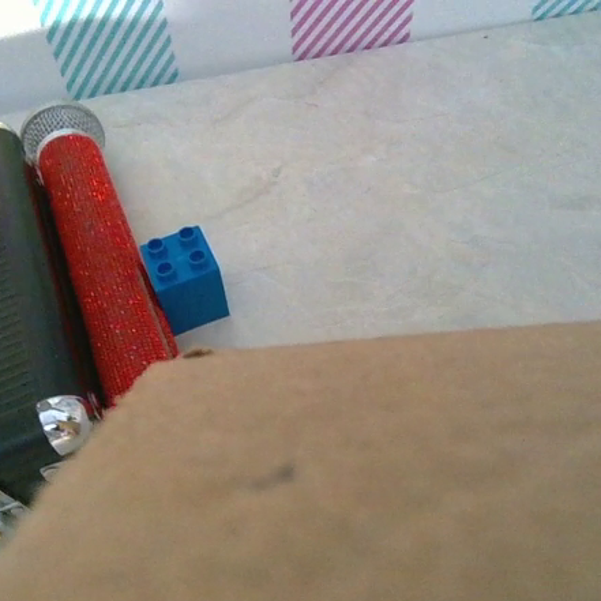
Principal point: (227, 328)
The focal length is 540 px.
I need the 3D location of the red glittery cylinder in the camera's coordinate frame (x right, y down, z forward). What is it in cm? -6.0, -2.7, 25.2
